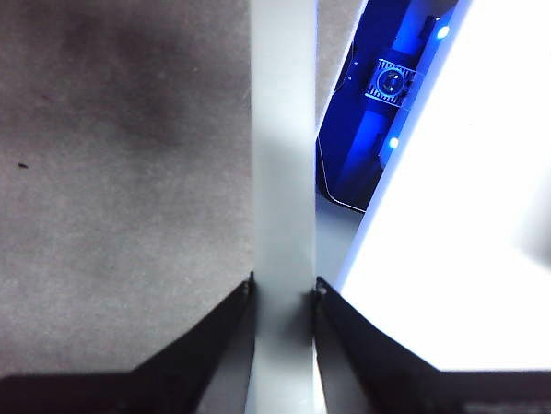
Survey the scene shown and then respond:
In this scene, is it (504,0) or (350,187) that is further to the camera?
(350,187)

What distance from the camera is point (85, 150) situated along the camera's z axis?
9.52 inches

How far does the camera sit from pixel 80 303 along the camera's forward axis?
27.0 centimetres

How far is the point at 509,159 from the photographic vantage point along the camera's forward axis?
236 mm

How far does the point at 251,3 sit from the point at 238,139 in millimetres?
124

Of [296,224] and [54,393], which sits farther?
[296,224]

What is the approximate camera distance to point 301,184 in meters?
0.12

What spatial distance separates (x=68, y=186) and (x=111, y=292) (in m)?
0.07

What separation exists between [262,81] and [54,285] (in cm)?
22.0

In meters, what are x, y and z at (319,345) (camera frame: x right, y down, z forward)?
(0.012, 0.038, 0.116)

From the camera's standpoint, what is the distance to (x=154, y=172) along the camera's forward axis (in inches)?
9.63

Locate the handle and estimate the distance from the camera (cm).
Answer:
(283, 170), 11.6 cm

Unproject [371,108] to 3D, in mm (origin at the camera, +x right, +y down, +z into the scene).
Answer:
(208, -214, 903)

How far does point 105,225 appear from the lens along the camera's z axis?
0.834 ft

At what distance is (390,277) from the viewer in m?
0.26

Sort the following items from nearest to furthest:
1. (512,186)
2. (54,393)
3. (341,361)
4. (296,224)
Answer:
(54,393)
(341,361)
(296,224)
(512,186)

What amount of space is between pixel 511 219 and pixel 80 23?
0.26 meters

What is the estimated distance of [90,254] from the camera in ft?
0.85
